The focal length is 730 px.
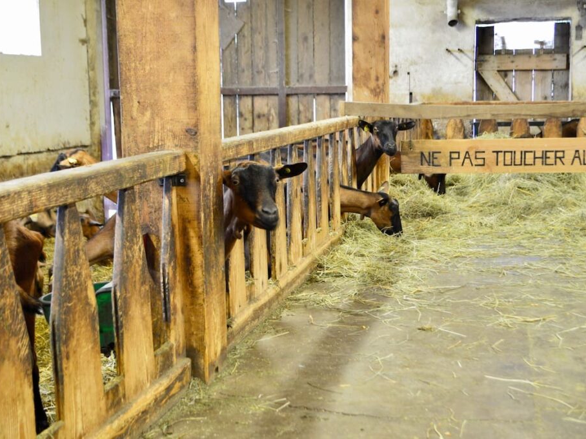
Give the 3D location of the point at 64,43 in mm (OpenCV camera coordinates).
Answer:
(-2624, -2020, 8381)

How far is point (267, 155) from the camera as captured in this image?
6.99 m

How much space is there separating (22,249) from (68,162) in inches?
83.9

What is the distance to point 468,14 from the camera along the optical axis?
13.2 meters

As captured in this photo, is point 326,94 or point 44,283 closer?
point 44,283

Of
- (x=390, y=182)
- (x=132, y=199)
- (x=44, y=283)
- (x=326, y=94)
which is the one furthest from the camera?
(x=326, y=94)

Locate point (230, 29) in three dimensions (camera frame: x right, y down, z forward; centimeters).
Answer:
(-105, -321, 1237)

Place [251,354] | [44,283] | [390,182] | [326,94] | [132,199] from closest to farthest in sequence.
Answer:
[132,199] < [251,354] < [44,283] < [390,182] < [326,94]

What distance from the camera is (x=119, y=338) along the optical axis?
285cm

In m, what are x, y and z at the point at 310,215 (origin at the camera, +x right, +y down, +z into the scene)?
(0.13, -0.03, 5.64)

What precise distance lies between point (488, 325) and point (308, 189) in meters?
1.86

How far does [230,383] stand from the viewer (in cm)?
352

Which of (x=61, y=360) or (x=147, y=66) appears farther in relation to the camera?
(x=147, y=66)

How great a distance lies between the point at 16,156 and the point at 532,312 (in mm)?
5449

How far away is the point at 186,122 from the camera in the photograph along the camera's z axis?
3253 mm

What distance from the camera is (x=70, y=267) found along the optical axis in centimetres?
248

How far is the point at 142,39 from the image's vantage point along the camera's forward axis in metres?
3.26

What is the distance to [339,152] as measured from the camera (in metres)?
6.91

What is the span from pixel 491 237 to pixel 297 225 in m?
2.46

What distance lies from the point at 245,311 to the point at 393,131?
4.01 metres

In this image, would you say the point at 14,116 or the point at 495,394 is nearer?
the point at 495,394

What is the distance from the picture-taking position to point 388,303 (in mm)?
4831

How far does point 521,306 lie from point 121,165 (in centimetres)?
297
